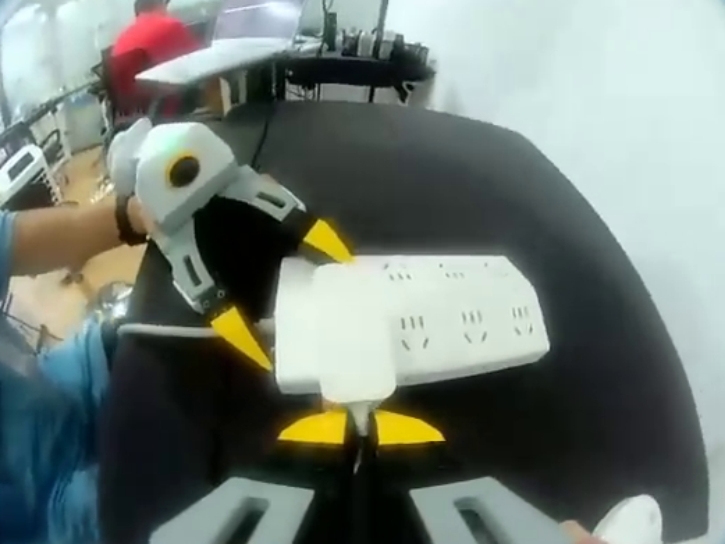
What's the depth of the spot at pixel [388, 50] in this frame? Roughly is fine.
0.99 m

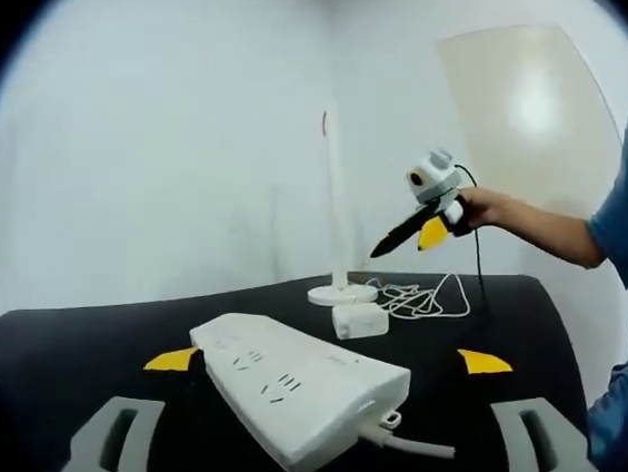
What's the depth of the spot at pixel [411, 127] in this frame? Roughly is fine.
0.73 m

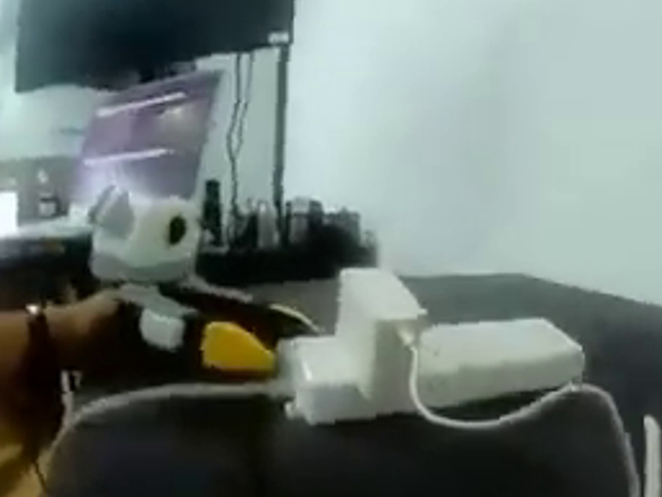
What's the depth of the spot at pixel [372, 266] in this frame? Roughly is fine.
1.65 m

